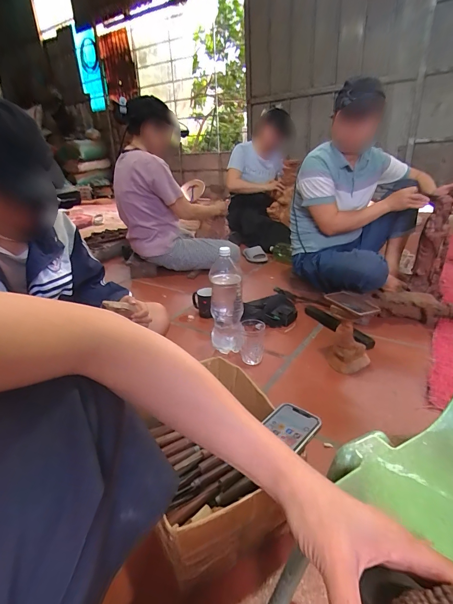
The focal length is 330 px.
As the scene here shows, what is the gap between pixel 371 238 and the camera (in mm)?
1441

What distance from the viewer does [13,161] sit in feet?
1.92

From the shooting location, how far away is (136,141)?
176.4 cm

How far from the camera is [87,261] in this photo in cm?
97.8

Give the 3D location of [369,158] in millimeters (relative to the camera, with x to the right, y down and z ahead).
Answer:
(568, -568, 1303)

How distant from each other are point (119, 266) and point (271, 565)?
73.16 inches

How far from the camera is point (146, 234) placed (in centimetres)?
166.2

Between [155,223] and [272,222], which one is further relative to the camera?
[272,222]

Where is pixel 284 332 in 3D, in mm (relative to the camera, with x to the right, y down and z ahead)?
(202, 107, 1151)

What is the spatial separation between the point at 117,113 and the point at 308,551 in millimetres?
1971

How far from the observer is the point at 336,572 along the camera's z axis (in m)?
0.22

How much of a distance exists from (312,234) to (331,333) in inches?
18.57

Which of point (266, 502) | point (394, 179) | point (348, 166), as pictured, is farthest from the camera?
point (394, 179)

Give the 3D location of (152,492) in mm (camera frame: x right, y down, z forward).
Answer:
(-88, 228, 393)

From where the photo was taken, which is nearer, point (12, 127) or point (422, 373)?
point (12, 127)

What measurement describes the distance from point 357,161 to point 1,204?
4.008 ft

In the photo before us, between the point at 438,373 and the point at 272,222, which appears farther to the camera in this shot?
the point at 272,222

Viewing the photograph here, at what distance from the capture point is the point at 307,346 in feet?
3.46

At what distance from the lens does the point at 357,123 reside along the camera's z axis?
1346mm

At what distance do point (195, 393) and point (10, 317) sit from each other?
15.5 cm

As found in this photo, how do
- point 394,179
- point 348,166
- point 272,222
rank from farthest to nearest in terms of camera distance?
point 272,222 → point 394,179 → point 348,166

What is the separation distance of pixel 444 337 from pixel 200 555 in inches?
39.89

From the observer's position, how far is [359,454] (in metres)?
0.36
